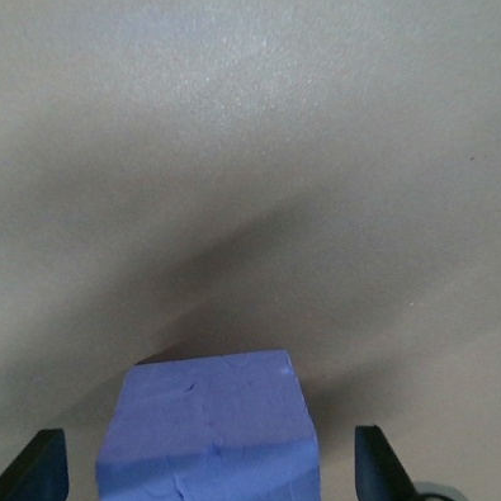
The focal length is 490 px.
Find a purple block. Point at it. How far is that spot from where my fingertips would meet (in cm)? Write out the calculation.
Where the fingertips would meet: pixel (211, 433), depth ≈ 16.4 cm
Purple block: pixel (208, 461), depth ≈ 12.8 cm
Forward = object depth - fingertip depth = 12.8 - 16.4 = -3.6 cm
Right of the fingertips ≈ 0.2 cm
Down from the fingertips ≈ -0.6 cm
Straight-line distance = sqrt(forward^2 + right^2 + down^2) = sqrt((-3.6)^2 + 0.2^2 + (-0.6)^2) = 3.7 cm
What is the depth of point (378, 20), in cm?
16.0
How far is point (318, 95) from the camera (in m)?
0.164
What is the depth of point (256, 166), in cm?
16.8
